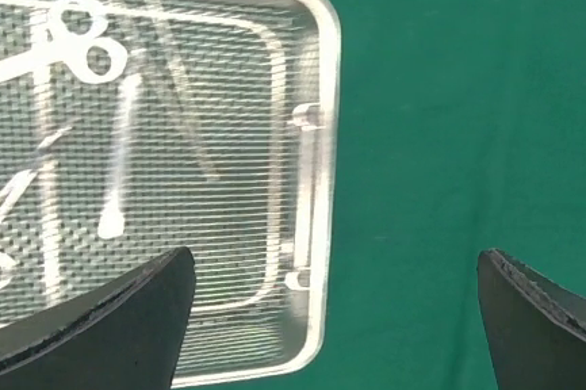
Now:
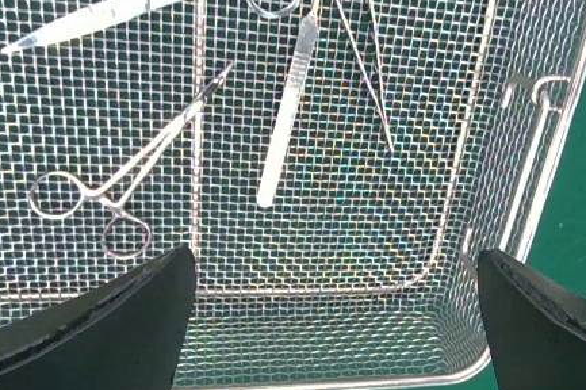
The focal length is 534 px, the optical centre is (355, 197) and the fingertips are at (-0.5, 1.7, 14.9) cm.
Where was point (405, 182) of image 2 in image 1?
[229, 208]
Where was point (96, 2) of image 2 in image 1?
out of view
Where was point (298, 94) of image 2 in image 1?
[130, 140]
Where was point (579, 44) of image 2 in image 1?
[323, 77]
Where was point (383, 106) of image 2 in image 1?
[203, 146]
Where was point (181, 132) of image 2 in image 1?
[30, 178]
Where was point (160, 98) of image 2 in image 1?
[8, 151]
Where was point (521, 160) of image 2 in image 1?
[301, 174]
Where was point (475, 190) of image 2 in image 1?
[293, 210]
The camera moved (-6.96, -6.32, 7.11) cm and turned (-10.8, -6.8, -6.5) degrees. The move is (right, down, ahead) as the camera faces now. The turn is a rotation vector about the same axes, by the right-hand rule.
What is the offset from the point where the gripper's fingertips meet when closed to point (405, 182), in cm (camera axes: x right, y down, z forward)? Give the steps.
Match in image 1: (229, 208)
Lens distortion: small
Corrected for the turn = (229, 208) rotated by (10.8, 6.8, 6.5) degrees = (298, 97)
Shift in x = 298 - 405 = -107 px
Pixels from centre = 298 - 355 = -57 px
Depth = (focal length * move right - pixels from centre * move ahead) / shift = (534 * (-6.96) - (-57) * 7.11) / (-107) = (-3716.64 - (-405.27)) / (-107) = -3311.37 / (-107) = 30.9 cm
Right of the camera = (x - centre x) * depth / focal length = (405 - 355) * 30.9 / 534 = 2.9 cm
Down from the camera = (y - centre y) * depth / focal length = (182 - 197) * 30.9 / 534 = -0.9 cm
From the fingertips = (right, down, depth) - fingertips = (2.9, -0.9, 30.9) - (-0.5, 1.7, 14.9) = (3.4, -2.6, 16.0) cm
Would closing now pinch that exact spot? no
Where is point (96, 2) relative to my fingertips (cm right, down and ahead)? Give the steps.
Match in image 1: out of view, so can't triangulate
Depth ~ 23.9 cm
Right of the camera = (x - centre x) * depth / focal length = (96 - 355) * 23.9 / 534 = -11.6 cm
Down from the camera = (y - centre y) * depth / focal length = (2 - 197) * 23.9 / 534 = -8.7 cm
From the fingertips = (right, down, depth) - fingertips = (-11.6, -8.7, 23.9) - (-0.5, 1.7, 14.9) = (-11.1, -10.4, 9.0) cm
Would closing now pinch that exact spot? no
